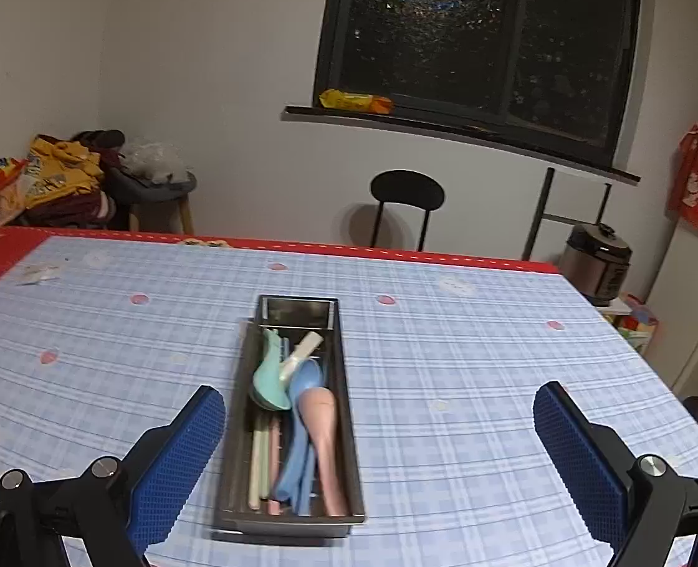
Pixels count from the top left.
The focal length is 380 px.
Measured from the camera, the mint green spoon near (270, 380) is 34.0 cm away.
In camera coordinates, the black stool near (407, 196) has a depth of 121.1 cm.
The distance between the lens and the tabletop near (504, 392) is 39.8 cm.
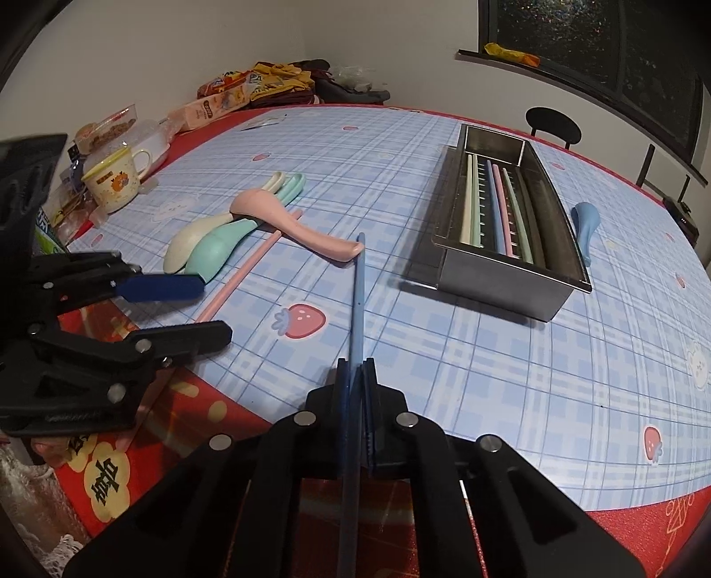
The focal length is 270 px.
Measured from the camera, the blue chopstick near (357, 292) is 16.5 cm away.
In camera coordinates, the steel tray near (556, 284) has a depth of 11.9 cm.
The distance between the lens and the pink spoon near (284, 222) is 20.1 cm.
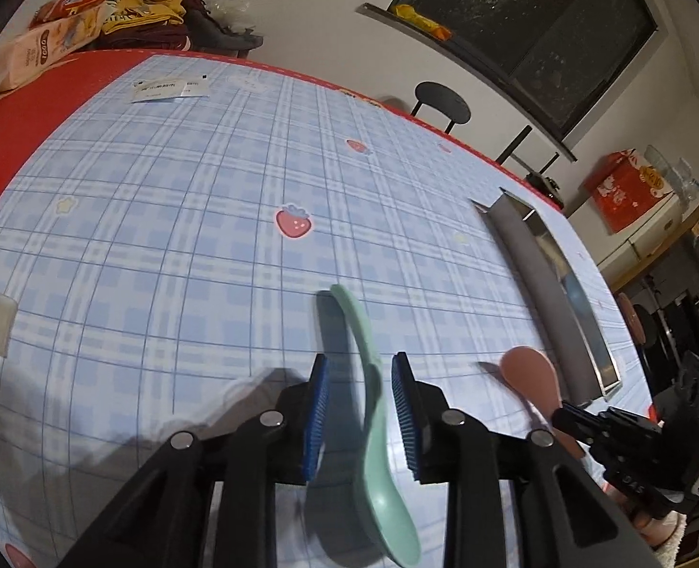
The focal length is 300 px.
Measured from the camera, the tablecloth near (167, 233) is 14.3 cm away.
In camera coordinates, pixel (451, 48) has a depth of 87.7 cm.
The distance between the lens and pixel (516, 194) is 51.8 cm.
